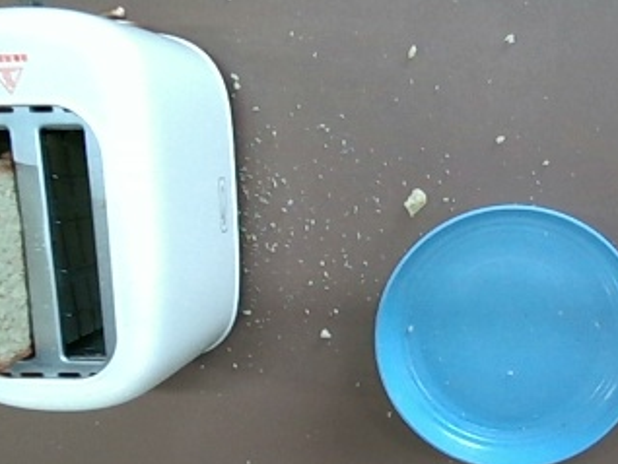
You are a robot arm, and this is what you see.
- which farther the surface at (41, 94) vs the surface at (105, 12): surface at (105, 12)
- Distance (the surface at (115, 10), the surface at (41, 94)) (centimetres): 17.5
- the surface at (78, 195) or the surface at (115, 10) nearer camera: surface at (78, 195)
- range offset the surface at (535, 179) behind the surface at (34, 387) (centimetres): 8.7
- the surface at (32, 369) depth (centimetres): 44.8
